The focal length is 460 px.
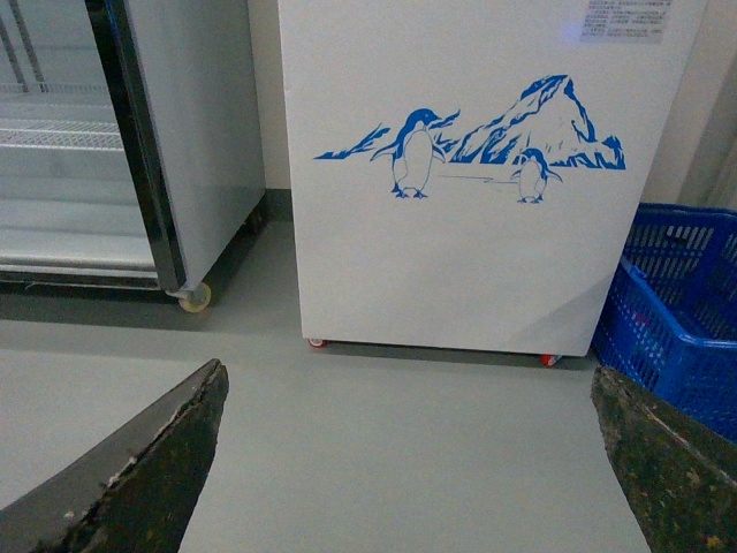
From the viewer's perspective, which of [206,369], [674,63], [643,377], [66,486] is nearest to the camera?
[66,486]

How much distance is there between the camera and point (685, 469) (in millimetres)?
74

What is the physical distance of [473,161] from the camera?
63.4 cm

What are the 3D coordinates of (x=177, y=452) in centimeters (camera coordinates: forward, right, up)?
(7.8, -3.3, -2.9)

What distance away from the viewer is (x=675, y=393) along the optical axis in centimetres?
64.2

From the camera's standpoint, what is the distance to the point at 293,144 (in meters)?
0.65

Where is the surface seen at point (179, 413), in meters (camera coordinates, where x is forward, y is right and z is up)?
(0.079, -0.033, -0.023)

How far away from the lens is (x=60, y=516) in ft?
0.19

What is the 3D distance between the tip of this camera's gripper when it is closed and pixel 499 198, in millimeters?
601

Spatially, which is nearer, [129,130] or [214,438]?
[214,438]

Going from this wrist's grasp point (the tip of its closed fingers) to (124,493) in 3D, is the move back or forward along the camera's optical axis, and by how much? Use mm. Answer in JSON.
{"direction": "back", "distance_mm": 36}

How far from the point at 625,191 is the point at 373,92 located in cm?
37.3

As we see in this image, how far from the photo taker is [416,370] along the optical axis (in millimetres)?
791

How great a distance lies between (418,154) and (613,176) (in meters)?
0.27

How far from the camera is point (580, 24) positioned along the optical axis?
0.55 meters

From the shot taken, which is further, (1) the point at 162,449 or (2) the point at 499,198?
(2) the point at 499,198

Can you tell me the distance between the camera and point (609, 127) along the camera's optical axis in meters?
0.59

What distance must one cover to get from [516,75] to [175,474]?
61.5 cm

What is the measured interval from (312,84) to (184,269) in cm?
39.6

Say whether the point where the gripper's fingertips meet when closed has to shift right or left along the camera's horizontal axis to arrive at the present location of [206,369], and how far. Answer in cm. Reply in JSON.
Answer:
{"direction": "left", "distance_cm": 4.2}

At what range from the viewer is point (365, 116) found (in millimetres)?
614

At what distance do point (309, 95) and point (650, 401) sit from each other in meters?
0.60

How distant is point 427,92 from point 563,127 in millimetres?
185

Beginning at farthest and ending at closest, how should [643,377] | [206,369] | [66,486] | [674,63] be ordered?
[643,377]
[674,63]
[206,369]
[66,486]

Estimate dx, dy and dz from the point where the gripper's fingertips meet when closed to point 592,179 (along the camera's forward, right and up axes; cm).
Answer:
(52.9, 30.1, 16.4)

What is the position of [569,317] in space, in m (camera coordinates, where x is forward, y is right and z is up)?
(0.757, 0.333, -0.057)
